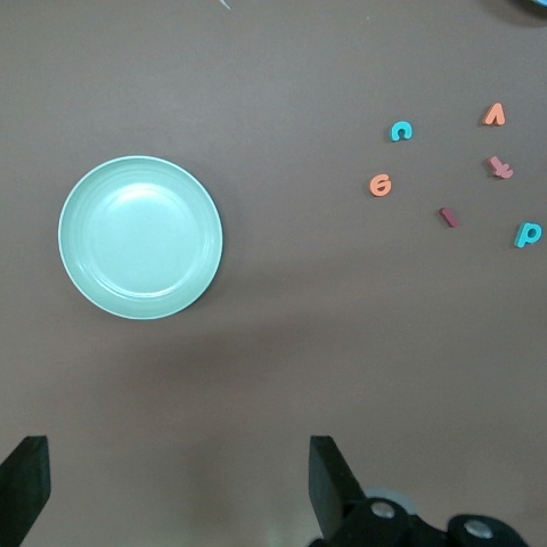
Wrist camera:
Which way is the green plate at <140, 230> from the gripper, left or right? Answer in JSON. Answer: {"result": "left"}
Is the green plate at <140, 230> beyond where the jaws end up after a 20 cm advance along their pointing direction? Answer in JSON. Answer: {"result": true}
